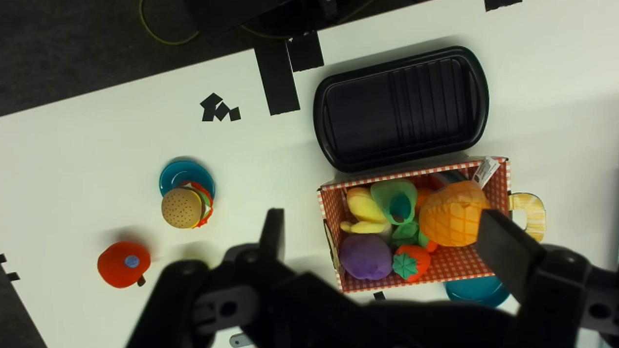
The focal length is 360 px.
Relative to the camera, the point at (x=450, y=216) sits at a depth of 0.476 meters.
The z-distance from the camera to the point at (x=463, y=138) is 0.558 meters.
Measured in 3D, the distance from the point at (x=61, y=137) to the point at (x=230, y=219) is 0.330 meters.
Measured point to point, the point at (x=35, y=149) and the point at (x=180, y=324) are 0.730 meters apart.
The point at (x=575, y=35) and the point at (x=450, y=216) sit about 0.325 meters from each other.
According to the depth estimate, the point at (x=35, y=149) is 0.646 meters from the camera.
